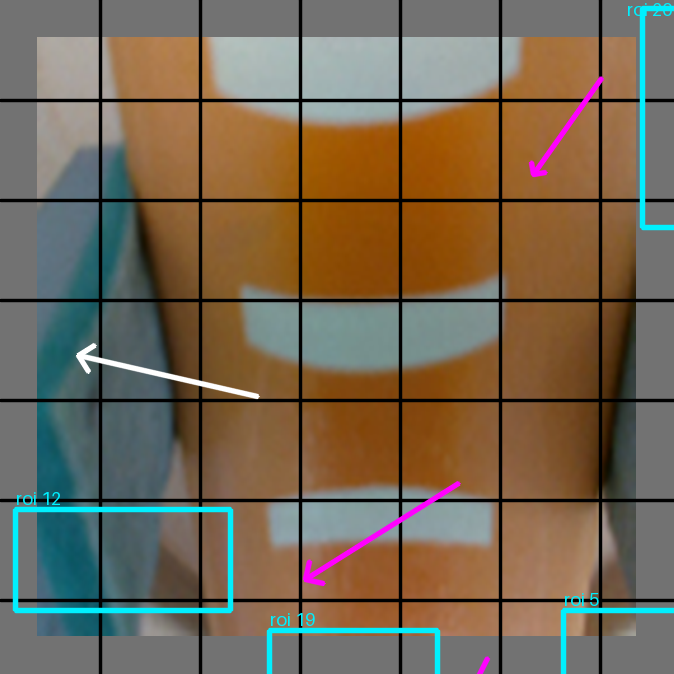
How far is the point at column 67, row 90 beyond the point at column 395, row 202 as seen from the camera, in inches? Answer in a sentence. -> That's about 1.1 inches.
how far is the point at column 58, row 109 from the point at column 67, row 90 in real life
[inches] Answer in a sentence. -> My estimate is 0.1 inches.
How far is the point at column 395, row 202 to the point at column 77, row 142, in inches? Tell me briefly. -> Close to 2.1 inches.
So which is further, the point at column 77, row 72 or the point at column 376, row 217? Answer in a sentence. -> The point at column 77, row 72, it's more distant.
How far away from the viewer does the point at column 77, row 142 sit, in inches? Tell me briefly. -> Somewhere near 3.2 inches.
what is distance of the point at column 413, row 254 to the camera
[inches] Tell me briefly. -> Depth: 2.0 inches.
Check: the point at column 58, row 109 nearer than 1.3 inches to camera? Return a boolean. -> False
